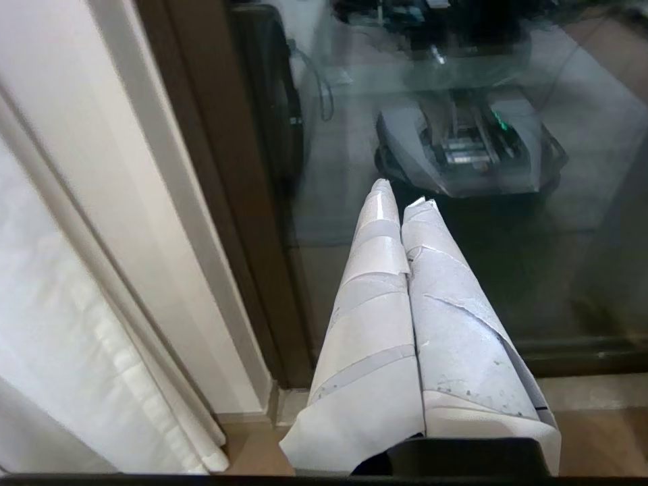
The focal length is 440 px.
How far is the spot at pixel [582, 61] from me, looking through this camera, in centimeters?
Somewhere near 57.3 centimeters.

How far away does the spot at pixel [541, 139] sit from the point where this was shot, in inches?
Close to 25.7 inches.

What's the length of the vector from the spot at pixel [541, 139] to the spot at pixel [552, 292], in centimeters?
I get 37.9 centimeters.

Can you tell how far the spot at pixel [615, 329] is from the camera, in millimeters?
Close to 963 millimeters.

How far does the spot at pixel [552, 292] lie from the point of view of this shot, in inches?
Looks like 34.7 inches.

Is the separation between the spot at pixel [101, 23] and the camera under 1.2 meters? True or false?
true

